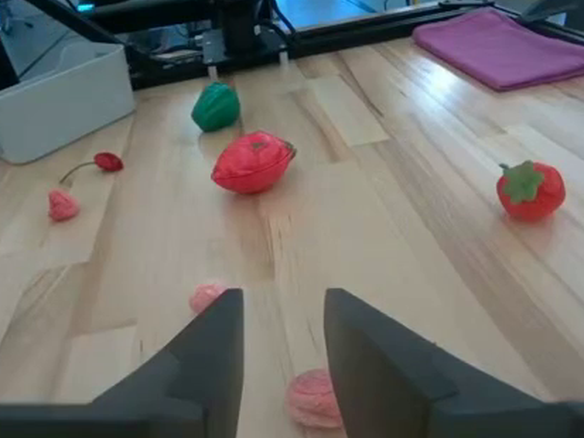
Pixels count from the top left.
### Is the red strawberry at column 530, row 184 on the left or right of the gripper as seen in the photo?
Hmm, right.

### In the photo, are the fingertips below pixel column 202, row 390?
No.

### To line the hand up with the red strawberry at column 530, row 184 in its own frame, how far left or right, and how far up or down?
Move the gripper 16.9 cm to the right and 2.2 cm down.

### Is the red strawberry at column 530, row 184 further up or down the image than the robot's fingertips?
The red strawberry at column 530, row 184 is further up in the image.

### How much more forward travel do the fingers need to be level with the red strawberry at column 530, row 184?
The red strawberry at column 530, row 184: 18.4 cm.

